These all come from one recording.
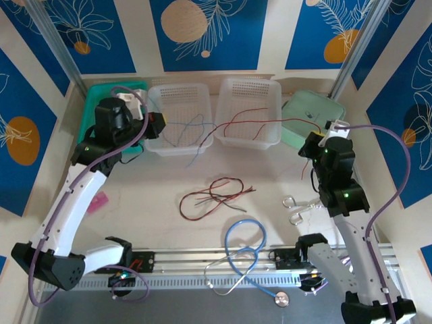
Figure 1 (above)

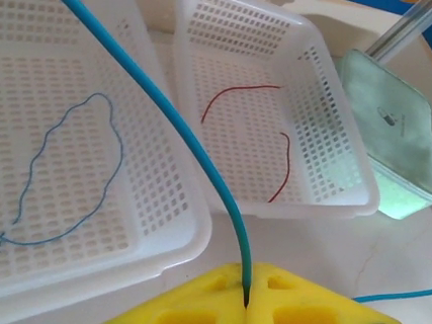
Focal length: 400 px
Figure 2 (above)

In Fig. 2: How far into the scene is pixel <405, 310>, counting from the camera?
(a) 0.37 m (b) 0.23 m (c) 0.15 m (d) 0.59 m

d

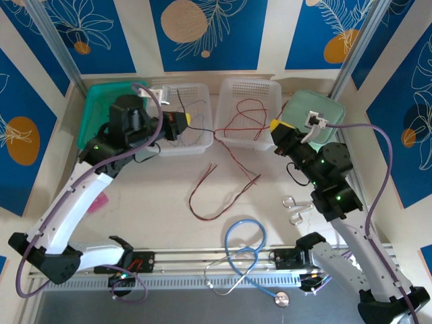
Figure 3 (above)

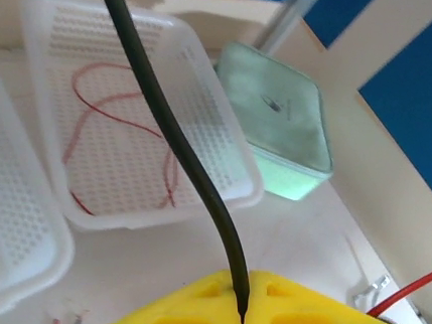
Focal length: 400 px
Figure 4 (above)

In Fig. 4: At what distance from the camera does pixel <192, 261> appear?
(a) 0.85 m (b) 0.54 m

b

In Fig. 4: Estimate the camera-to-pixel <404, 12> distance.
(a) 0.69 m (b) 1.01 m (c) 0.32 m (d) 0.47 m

a

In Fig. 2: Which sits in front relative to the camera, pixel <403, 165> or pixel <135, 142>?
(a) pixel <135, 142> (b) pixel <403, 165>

a

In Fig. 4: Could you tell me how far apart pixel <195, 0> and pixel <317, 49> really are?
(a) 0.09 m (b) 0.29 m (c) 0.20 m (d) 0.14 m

b

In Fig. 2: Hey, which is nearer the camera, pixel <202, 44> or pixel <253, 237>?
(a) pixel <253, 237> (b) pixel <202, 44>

a

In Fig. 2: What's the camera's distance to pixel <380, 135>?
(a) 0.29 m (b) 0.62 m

b

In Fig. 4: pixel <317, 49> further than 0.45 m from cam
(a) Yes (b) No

a

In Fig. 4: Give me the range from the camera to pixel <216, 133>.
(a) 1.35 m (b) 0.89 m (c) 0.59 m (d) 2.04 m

c

